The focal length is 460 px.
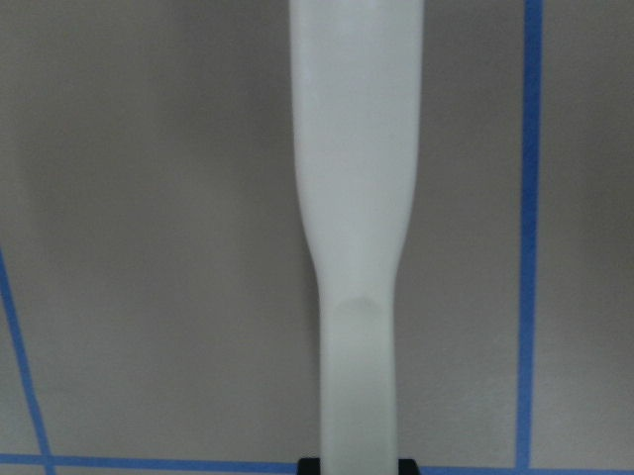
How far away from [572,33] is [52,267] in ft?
1.285

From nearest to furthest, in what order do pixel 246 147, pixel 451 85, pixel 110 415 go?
pixel 451 85
pixel 246 147
pixel 110 415

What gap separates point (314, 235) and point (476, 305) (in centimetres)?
22.1

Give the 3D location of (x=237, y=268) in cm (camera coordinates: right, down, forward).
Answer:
(-5.8, 2.4, 33.1)

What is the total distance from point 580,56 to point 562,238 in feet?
0.361

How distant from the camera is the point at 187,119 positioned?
1.015 ft

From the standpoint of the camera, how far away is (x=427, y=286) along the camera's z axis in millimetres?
314

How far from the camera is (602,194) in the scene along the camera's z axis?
28.4cm

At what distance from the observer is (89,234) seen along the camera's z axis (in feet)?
1.123

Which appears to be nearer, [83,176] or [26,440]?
[83,176]

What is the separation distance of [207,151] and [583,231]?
251mm

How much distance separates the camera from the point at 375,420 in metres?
0.128

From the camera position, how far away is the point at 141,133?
31.7 cm

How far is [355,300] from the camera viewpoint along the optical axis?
12.5 centimetres

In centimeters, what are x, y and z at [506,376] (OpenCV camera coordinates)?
(13.2, 9.9, 32.1)

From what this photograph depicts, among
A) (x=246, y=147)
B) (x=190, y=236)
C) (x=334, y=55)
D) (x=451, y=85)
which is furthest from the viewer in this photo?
(x=190, y=236)

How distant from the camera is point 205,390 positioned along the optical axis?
0.361 metres

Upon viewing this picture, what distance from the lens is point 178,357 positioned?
0.357 m

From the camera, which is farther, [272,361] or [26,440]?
[26,440]

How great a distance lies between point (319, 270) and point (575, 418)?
289 mm

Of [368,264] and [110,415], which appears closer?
[368,264]

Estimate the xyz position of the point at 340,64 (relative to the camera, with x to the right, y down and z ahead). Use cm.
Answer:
(0.6, -4.3, 11.6)

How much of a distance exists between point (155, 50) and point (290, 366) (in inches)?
9.49
